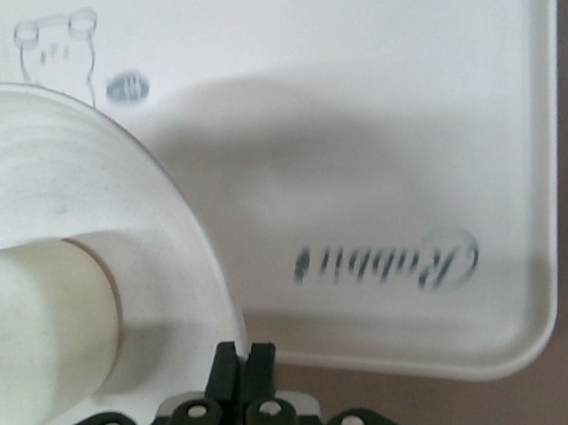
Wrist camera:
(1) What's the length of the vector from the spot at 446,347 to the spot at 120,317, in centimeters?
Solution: approx. 14.4 centimeters
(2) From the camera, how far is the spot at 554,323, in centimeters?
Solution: approx. 21.5 centimeters
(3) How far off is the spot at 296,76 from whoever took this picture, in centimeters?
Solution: approx. 22.9 centimeters
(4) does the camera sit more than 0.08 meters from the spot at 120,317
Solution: yes
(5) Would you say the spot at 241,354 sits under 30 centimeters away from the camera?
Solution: yes
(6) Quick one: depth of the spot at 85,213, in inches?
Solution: approx. 7.6 inches
